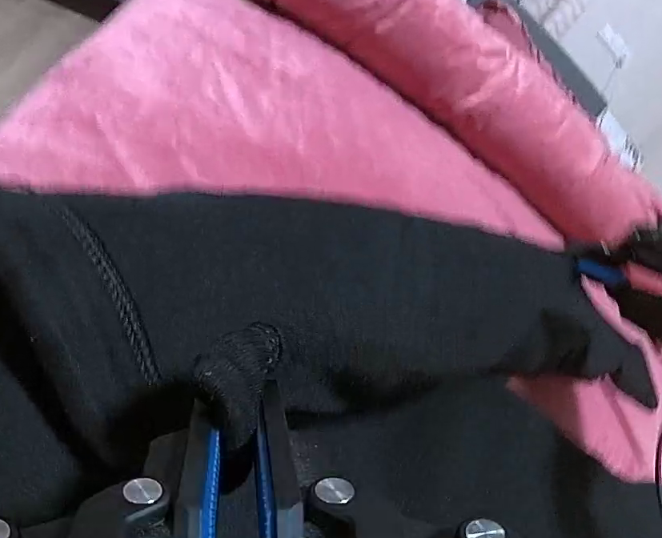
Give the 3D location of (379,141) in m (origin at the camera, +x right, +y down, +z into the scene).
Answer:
(0.052, -0.131, 0.499)

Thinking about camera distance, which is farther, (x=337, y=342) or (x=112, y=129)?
(x=112, y=129)

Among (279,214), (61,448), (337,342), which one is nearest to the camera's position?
(61,448)

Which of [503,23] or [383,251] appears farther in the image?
[503,23]

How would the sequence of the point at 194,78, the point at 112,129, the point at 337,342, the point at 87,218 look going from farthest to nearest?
the point at 194,78, the point at 112,129, the point at 337,342, the point at 87,218

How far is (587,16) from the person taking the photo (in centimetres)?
186.0

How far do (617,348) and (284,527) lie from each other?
60.3 centimetres

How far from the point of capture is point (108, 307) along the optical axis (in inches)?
5.93

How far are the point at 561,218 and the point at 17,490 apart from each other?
914 mm

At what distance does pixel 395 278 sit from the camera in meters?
0.240

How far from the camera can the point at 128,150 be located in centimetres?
25.9

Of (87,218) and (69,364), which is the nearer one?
(69,364)

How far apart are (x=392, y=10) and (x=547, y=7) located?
5.401ft

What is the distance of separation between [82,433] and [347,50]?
677 millimetres

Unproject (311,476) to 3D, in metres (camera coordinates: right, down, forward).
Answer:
(-0.002, 0.038, 0.085)

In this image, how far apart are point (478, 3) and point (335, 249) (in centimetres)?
192.9

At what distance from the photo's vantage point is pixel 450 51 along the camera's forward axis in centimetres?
67.0

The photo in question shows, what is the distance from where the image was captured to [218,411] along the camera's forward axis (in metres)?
0.104

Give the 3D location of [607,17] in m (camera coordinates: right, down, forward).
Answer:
(1.400, -1.166, 1.879)

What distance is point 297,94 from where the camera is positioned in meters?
0.454

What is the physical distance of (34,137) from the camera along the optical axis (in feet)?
0.737

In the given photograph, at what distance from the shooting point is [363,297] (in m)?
0.222

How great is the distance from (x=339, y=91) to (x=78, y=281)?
0.456m
